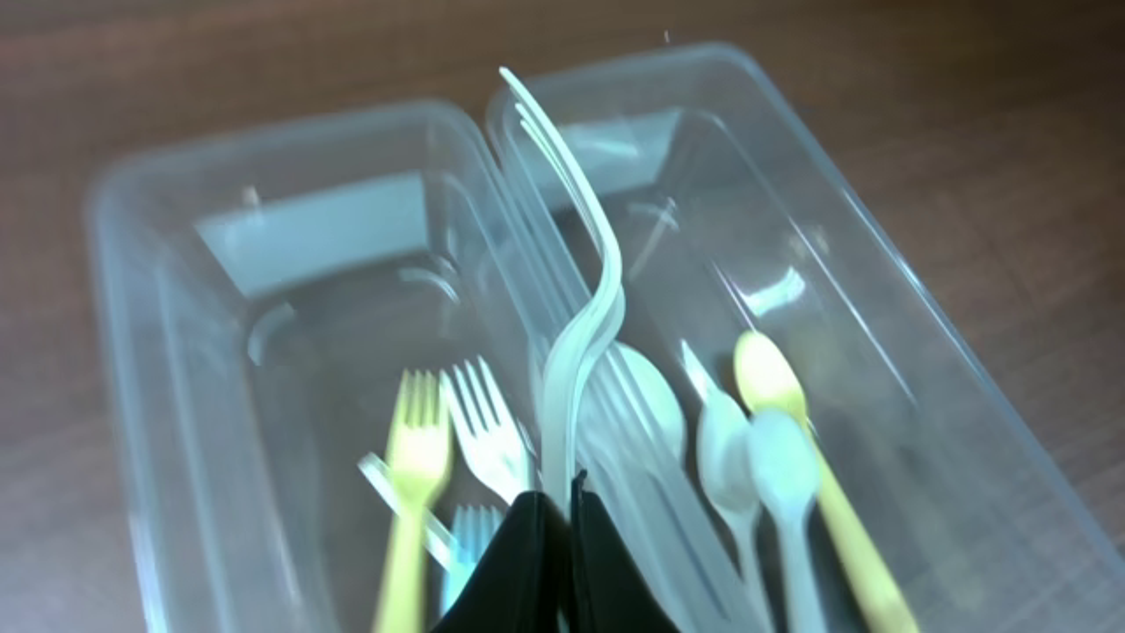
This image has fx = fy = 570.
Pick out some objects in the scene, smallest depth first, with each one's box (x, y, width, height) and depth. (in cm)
- yellow plastic fork: [373, 373, 79, 260]; 25.8 cm
- white plastic spoon: [745, 410, 81, 223]; 27.5 cm
- white plastic spoon: [613, 343, 74, 123]; 28.0 cm
- clear plastic container: [90, 102, 460, 531]; 28.2 cm
- white plastic spoon: [698, 389, 75, 242]; 29.1 cm
- yellow plastic spoon: [735, 331, 184, 302]; 29.3 cm
- clear plastic container: [489, 46, 636, 587]; 35.0 cm

